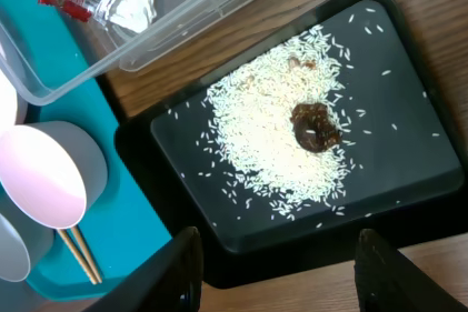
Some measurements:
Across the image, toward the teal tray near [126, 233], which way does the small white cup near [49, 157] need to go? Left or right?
right
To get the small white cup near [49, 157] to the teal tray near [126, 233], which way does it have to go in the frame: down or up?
down
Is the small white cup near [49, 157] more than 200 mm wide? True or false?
false
